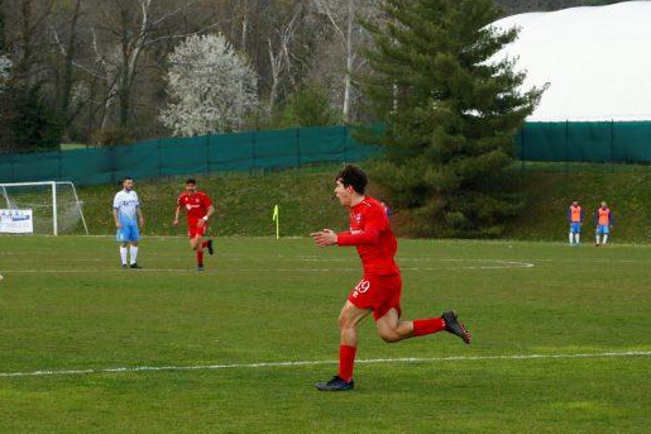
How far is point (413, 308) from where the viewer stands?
2216 cm

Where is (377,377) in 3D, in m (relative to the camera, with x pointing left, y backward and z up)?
(-0.51, -13.87, -1.57)

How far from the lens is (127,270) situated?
32025 millimetres

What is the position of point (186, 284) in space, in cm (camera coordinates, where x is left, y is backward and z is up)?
(270, -2756, -130)

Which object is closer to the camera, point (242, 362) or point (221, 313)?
point (242, 362)

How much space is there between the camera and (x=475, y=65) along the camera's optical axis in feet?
204

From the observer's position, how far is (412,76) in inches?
2444

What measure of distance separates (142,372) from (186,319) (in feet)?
19.4

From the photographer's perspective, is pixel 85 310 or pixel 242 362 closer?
pixel 242 362

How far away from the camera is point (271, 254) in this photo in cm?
4115

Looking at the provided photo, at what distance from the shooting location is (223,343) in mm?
17021

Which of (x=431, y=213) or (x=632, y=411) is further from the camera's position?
(x=431, y=213)

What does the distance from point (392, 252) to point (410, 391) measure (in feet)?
4.22

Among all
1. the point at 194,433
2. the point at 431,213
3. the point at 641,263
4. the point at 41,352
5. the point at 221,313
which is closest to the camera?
the point at 194,433

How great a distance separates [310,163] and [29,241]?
2190 cm

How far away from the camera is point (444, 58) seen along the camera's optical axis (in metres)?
59.4

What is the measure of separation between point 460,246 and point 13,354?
35.1 meters

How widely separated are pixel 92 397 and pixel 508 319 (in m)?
9.09

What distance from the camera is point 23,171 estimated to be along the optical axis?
75.8 meters

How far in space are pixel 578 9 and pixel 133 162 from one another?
85.4 feet

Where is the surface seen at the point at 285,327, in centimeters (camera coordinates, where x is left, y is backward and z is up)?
(54, -1908, -148)

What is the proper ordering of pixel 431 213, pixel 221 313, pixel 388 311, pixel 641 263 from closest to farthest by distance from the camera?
pixel 388 311, pixel 221 313, pixel 641 263, pixel 431 213

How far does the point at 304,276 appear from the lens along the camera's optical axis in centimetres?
3025
